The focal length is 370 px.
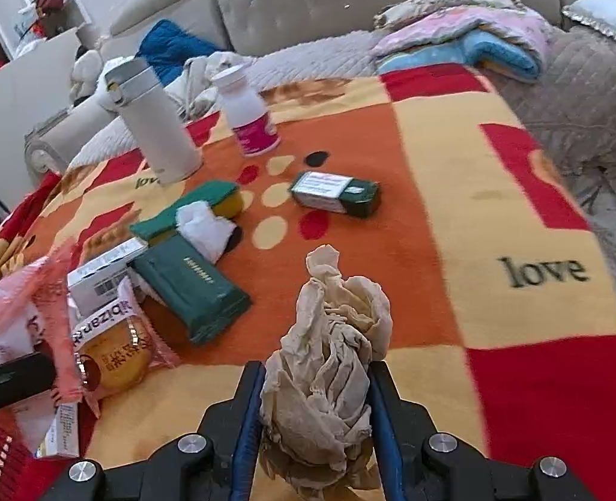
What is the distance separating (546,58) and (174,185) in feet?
3.02

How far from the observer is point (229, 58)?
1248mm

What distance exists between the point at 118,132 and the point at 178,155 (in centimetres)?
114.5

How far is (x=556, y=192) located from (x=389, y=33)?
92.6 cm

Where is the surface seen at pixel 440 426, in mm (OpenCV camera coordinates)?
(61, 79, 147)

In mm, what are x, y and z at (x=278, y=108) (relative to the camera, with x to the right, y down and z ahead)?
(-42, -208, 513)

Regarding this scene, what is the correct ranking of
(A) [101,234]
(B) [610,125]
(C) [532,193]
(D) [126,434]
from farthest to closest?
(B) [610,125], (A) [101,234], (C) [532,193], (D) [126,434]

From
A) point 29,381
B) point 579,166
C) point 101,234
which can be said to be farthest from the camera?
point 579,166

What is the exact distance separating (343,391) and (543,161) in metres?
0.29

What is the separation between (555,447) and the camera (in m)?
0.12

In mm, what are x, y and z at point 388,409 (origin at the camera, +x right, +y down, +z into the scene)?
(21, 40, 87)

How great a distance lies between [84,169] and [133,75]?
0.47m

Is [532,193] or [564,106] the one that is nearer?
[532,193]

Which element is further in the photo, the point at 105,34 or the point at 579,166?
the point at 105,34

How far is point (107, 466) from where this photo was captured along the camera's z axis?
0.608 ft

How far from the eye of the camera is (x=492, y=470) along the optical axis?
6.6 centimetres

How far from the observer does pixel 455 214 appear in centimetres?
24.5

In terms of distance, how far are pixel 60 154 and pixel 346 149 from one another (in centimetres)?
167.6

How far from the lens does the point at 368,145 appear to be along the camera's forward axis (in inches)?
14.06

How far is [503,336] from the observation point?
0.566 ft

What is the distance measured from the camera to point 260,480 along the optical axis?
0.16m

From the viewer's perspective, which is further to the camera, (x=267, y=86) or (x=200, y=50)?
(x=200, y=50)

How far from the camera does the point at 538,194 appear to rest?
0.24 meters
